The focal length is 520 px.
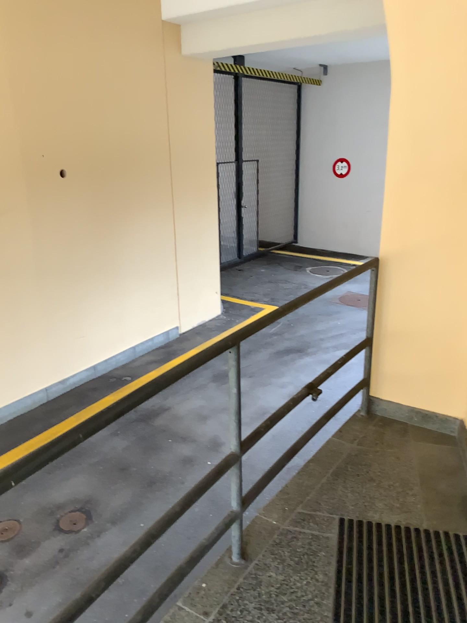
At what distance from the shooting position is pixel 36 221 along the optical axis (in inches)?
191

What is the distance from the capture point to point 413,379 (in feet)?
9.58

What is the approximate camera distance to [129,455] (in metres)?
4.15

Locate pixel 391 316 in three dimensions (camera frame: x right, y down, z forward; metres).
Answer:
(0.89, 0.07, 2.87)

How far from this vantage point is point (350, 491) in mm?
2361

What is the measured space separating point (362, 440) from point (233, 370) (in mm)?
1296

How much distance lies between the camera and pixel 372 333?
296cm

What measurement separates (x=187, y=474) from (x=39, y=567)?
122cm

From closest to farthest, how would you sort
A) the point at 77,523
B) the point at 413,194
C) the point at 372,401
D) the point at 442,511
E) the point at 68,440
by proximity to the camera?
the point at 68,440 → the point at 442,511 → the point at 413,194 → the point at 372,401 → the point at 77,523

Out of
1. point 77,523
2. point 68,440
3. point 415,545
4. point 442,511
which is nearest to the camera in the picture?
point 68,440

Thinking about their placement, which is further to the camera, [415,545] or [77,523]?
[77,523]

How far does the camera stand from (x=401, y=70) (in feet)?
8.21

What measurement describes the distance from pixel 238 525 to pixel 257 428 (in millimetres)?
404

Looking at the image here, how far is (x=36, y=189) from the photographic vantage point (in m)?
4.82

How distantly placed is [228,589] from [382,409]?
1576mm

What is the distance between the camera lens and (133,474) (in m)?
3.95

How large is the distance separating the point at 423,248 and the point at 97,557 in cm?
263

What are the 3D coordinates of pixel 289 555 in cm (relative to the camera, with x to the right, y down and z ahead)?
(22, 98, 201)

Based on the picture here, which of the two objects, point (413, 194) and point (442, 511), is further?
point (413, 194)

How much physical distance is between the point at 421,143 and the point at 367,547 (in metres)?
1.87

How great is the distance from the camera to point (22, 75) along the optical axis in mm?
4527

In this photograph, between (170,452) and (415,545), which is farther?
(170,452)

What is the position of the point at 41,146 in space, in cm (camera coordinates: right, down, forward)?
(-178, -148, 480)
